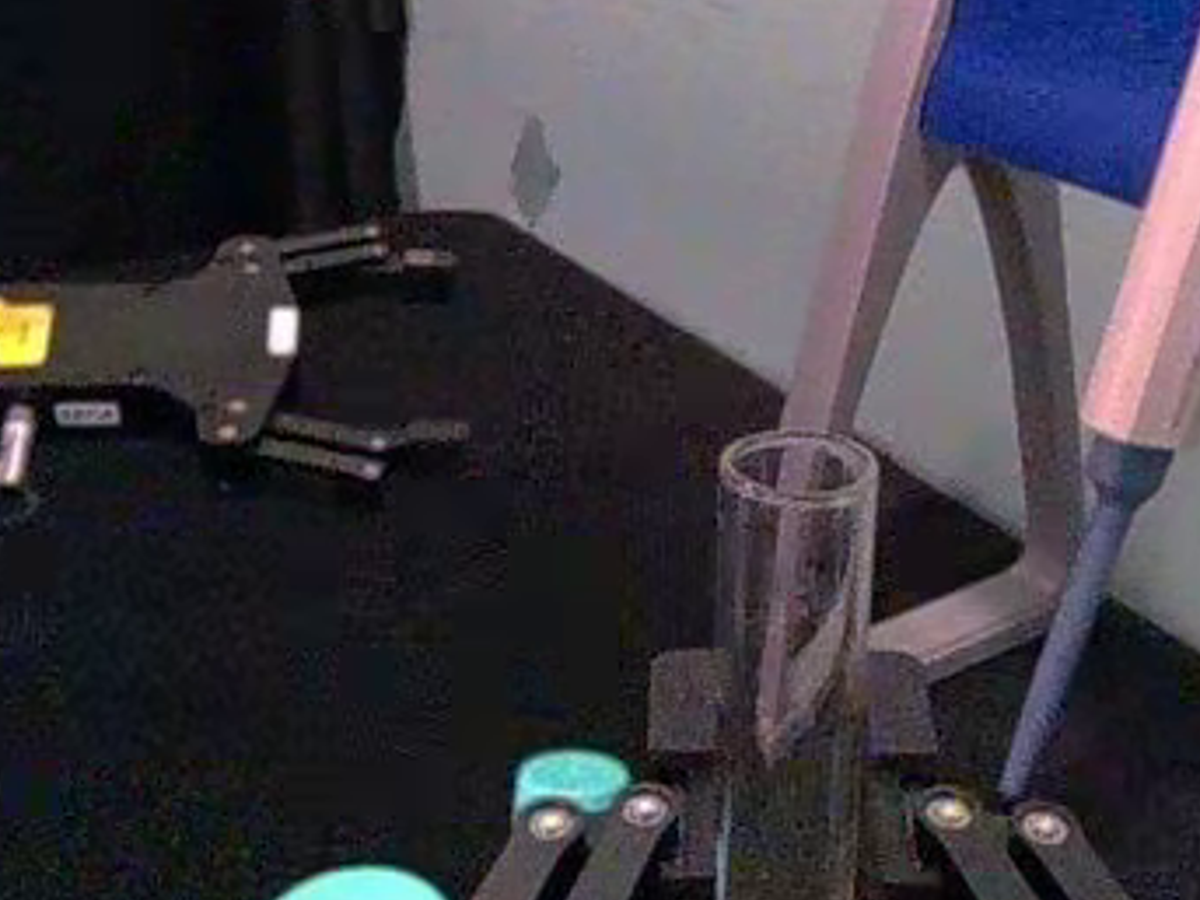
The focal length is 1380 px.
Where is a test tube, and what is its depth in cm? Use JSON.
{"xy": [795, 695], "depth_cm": 13.9}
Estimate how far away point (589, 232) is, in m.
0.849
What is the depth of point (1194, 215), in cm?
28.9
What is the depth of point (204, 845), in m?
0.398
